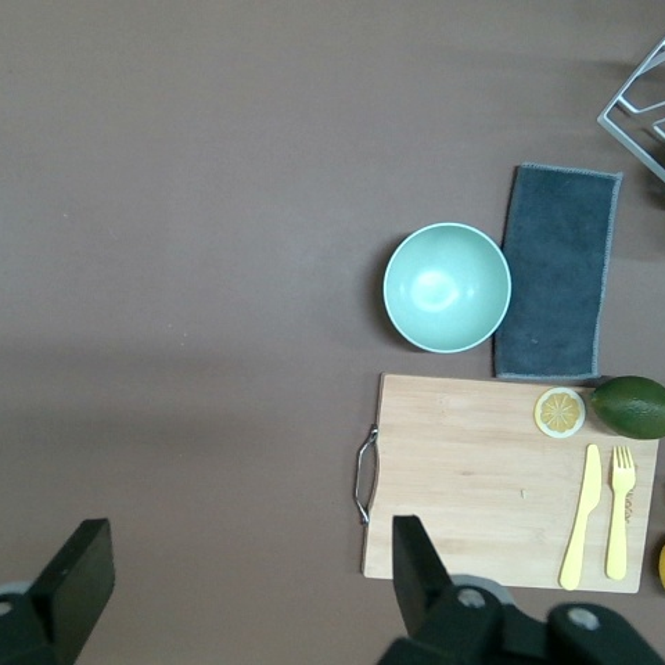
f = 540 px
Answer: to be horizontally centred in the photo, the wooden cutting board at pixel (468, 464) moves left.
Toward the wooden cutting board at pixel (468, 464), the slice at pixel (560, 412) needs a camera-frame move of 0.103 metres left, 0.060 metres down and 0.003 metres forward.
